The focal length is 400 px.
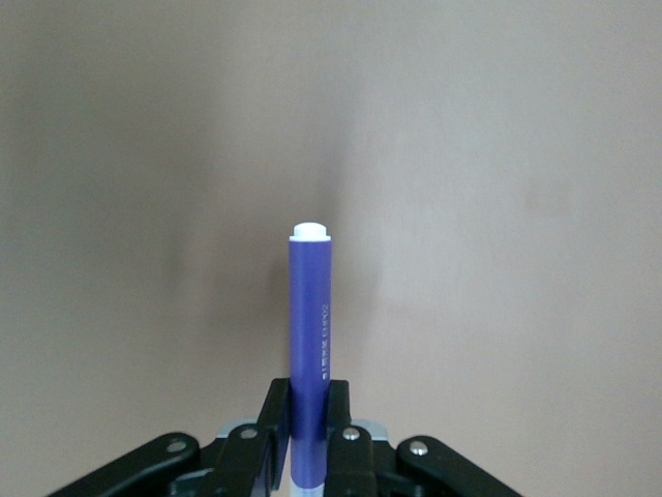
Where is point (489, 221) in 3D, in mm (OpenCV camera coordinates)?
(97, -20, 251)

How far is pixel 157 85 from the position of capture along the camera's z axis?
0.251m

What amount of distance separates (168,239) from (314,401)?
163mm

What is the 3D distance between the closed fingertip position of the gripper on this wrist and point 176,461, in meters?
0.068

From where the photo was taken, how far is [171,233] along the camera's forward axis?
0.847ft

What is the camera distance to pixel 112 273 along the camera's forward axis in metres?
0.262

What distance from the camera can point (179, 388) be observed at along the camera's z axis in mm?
267

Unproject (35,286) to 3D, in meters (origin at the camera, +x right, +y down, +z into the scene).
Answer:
(-0.199, 0.022, 0.265)

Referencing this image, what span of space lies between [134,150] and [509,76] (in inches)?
9.39

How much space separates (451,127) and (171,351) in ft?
0.757

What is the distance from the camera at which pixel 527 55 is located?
241 millimetres

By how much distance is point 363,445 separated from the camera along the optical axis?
11.3 cm

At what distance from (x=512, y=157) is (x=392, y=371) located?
0.154m

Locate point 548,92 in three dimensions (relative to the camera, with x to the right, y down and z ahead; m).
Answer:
(0.131, -0.098, 0.243)

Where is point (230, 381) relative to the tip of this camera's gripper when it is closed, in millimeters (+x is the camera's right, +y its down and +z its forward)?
(-59, 23, 101)

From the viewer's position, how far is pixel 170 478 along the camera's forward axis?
103mm

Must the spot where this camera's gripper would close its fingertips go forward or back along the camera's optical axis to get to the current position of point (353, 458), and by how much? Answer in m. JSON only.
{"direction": "back", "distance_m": 0.059}

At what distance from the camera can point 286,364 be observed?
0.263m

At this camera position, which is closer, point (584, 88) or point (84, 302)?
point (584, 88)

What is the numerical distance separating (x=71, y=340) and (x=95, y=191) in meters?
0.101

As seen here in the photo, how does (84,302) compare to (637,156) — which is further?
(84,302)

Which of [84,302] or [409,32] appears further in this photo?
[84,302]

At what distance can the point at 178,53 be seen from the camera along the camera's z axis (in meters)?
0.249

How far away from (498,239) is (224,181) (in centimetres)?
17.6

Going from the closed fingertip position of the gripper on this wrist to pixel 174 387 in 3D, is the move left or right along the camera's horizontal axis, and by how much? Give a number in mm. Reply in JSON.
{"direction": "left", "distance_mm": 97}
